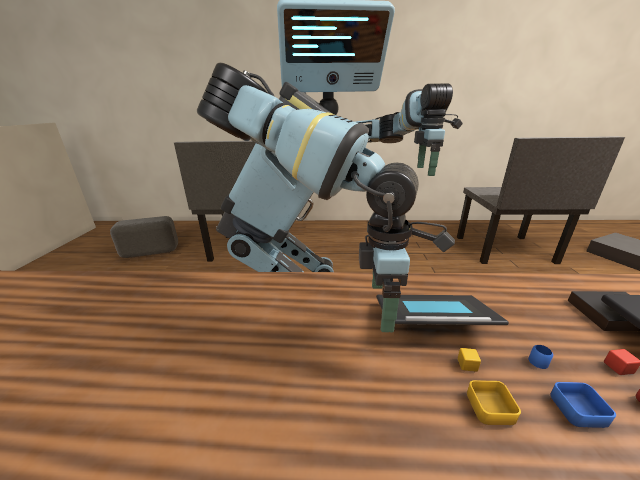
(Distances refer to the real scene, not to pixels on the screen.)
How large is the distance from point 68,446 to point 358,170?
561 millimetres

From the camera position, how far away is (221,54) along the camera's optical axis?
250.2 centimetres

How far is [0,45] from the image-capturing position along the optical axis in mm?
2533

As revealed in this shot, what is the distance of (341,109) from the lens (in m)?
2.658

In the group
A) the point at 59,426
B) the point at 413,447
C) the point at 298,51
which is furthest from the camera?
the point at 298,51

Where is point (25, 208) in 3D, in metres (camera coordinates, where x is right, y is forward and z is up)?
(-2.445, 2.356, 0.261)

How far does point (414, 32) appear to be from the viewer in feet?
7.821

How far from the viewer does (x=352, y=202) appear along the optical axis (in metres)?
3.046

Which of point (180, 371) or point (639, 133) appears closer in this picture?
point (180, 371)

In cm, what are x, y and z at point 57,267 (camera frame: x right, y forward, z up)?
(-213.6, 231.0, -22.4)

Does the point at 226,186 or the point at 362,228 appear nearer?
the point at 226,186

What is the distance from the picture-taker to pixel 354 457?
0.379m

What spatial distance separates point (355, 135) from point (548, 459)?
496 mm

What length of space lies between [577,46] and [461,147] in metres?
1.134

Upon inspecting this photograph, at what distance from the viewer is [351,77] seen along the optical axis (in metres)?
0.872

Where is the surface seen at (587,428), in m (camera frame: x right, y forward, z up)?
(0.384, 0.408, -0.271)

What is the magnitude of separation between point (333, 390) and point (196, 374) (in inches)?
9.55

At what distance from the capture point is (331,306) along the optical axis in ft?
2.173

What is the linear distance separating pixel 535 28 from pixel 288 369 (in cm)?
326.3

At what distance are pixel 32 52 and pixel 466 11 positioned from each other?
12.419 ft

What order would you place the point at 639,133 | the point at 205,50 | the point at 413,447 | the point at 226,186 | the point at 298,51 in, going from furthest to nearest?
the point at 639,133 > the point at 205,50 > the point at 226,186 > the point at 298,51 > the point at 413,447

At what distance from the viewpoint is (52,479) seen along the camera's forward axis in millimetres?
362

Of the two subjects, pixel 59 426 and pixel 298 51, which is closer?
pixel 59 426
